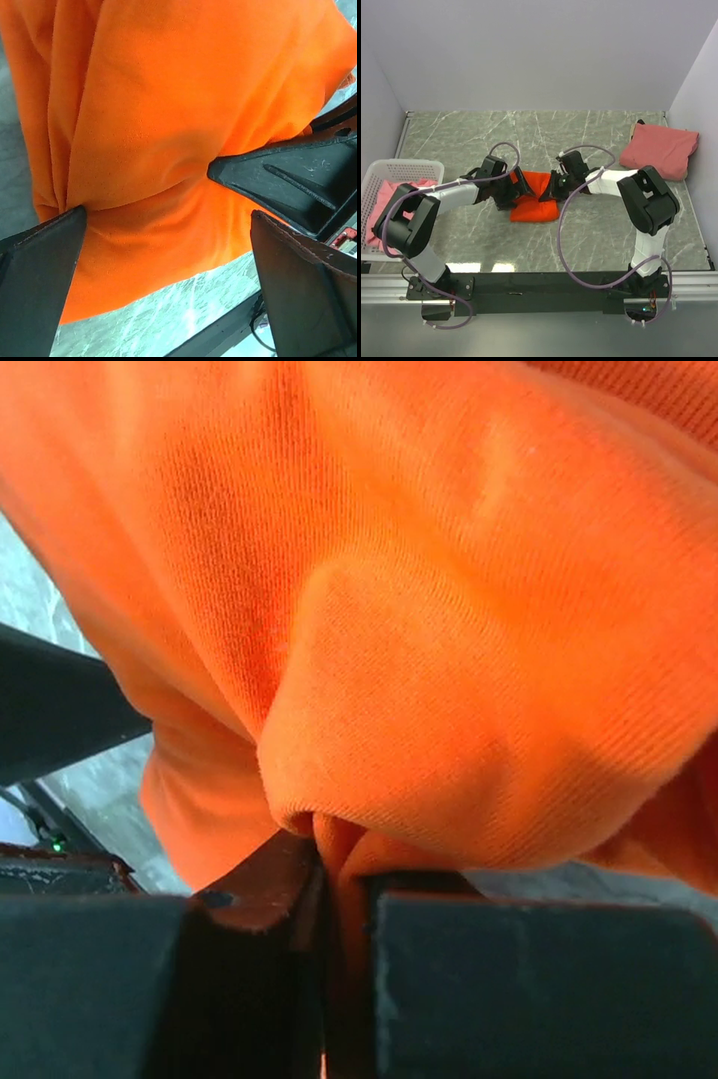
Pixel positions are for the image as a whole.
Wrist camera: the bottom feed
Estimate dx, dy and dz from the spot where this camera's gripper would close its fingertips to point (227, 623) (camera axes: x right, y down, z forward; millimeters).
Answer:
(-24, -35, -45)

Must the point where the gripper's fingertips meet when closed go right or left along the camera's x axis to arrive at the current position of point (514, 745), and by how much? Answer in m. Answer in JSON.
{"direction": "right", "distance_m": 0.020}

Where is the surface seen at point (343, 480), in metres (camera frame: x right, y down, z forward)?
(-0.002, -0.035, 0.087)

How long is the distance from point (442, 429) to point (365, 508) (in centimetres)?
1.7

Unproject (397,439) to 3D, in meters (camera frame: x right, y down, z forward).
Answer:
(0.005, -0.037, 0.077)

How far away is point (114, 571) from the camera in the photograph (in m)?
0.12

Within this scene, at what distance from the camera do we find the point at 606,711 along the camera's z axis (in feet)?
0.22

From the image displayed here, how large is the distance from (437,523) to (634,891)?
81 millimetres

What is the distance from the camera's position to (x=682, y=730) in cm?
6.4

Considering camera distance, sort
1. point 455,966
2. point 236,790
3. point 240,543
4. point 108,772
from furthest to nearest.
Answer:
1. point 108,772
2. point 236,790
3. point 240,543
4. point 455,966

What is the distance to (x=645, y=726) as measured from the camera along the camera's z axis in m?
0.07

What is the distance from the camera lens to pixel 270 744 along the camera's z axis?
0.10 metres

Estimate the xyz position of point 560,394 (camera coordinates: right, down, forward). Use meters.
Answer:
(0.024, -0.039, 0.069)

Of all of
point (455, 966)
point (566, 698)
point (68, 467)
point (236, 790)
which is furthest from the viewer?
point (236, 790)

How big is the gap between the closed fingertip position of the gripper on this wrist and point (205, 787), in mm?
48

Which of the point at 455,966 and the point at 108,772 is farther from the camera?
the point at 108,772

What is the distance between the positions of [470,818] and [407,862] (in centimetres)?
1.3

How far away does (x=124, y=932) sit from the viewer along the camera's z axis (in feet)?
0.11

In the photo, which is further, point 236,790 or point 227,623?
point 236,790

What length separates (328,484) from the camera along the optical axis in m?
0.09

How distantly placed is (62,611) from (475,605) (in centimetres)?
24.8

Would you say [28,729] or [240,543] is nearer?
[240,543]

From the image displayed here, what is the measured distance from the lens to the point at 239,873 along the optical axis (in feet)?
0.29

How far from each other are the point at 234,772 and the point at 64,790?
347 mm

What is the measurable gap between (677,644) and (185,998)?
0.190ft

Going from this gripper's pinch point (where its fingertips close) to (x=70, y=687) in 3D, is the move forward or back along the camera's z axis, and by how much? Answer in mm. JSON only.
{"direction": "forward", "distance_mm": 52}

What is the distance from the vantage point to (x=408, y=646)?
8.5 centimetres
